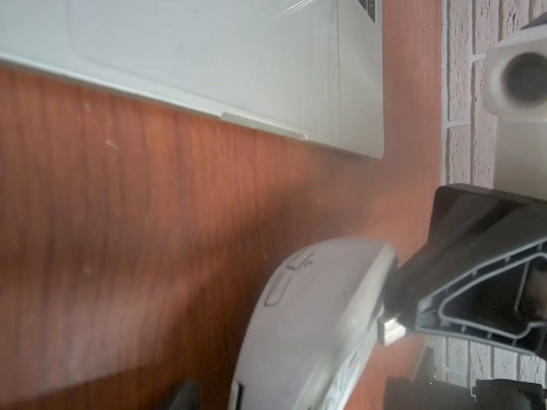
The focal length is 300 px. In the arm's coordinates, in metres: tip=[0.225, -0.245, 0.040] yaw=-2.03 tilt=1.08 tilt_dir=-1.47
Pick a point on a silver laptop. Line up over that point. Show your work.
Silver laptop: at (234, 31)
Spot straight below the gripper: (226, 366)
Gap right in the image ≈ -0.004 m
Gap up in the image ≈ 0.113 m
Image right, in the arm's axes = (cos(yaw), sin(yaw)) = (cos(-2.03), sin(-2.03)) = (-0.443, -0.896)
Image up, in the arm's axes = (-sin(yaw), cos(yaw)) = (0.896, -0.443)
Move = gap right * image right + gap up * image up = -0.004 * (-0.443, -0.896) + 0.113 * (0.896, -0.443) = (0.103, -0.046) m
Goal = tip + move = (0.225, -0.245) + (0.103, -0.046) = (0.328, -0.291) m
Length of the move = sqrt(0.103^2 + (-0.046)^2) = 0.113 m
Lined up already (within 0.02 m)? 0.113 >= 0.02, so no
